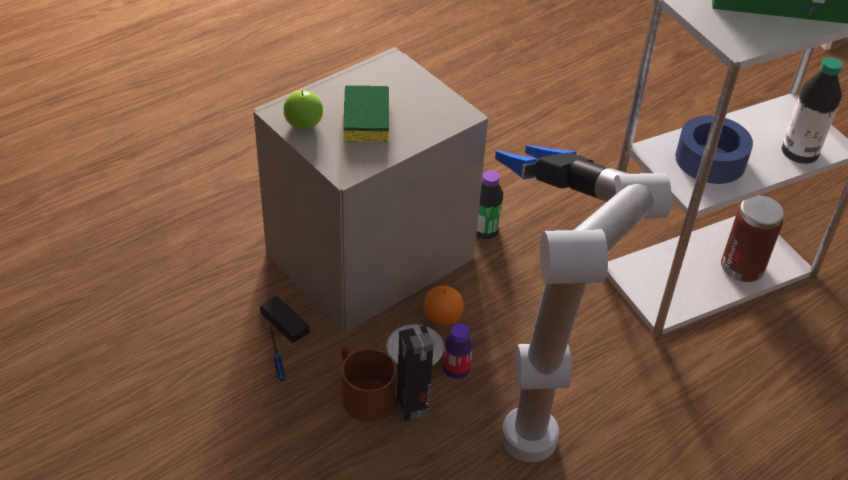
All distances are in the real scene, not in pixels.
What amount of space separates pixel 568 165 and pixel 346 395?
506 millimetres

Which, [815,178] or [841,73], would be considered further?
[841,73]

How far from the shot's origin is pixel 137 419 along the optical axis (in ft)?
5.80

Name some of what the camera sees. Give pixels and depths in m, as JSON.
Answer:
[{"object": "bottle", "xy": [489, 206], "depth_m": 2.029}, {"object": "box", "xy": [414, 372], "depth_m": 1.702}]

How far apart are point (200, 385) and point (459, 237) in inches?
20.38

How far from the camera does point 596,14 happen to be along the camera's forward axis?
264.0cm

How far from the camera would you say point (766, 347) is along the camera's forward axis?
75.82 inches

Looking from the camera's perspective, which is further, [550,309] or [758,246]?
[758,246]

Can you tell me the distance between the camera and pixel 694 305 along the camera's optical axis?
1970mm

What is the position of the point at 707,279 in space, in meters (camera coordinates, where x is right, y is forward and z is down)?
(0.516, 2.016, 0.072)

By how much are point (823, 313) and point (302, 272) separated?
93.3 cm

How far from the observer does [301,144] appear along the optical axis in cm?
175.1

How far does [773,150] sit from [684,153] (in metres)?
0.17

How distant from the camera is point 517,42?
2.55 m

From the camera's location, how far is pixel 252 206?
2.13 meters

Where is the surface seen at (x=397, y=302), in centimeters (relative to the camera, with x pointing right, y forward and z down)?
(-4.7, 196.5, 11.1)

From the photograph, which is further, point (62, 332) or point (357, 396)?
point (62, 332)

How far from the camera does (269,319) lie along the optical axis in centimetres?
191.6
